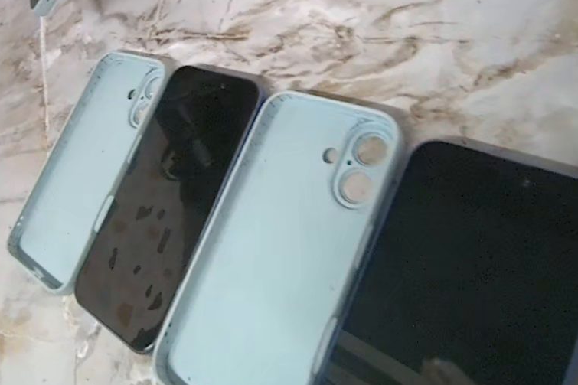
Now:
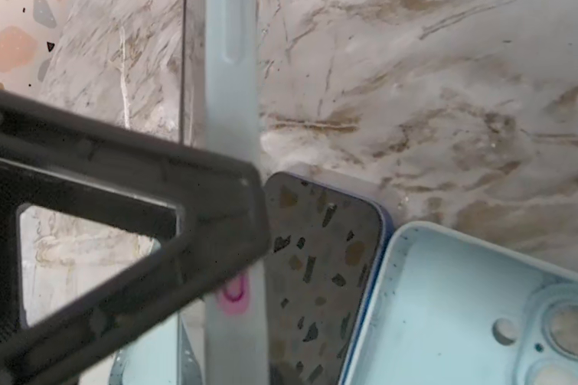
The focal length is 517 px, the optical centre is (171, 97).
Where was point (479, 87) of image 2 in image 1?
[334, 9]
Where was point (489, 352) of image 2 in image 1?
[318, 169]
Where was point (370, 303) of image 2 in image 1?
[242, 150]
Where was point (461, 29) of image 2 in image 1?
out of view
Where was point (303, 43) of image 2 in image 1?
out of view
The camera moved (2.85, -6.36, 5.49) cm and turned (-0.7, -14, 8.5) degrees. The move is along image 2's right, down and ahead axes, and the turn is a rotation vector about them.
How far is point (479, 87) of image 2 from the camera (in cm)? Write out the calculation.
In image 1: (334, 9)
Lens distortion: small, but non-square pixels can throw off triangulation
Depth by eye ≈ 20.3 cm
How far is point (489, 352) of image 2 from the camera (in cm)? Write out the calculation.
In image 1: (318, 169)
Lens distortion: small, but non-square pixels can throw off triangulation
Depth by eye ≈ 16.8 cm
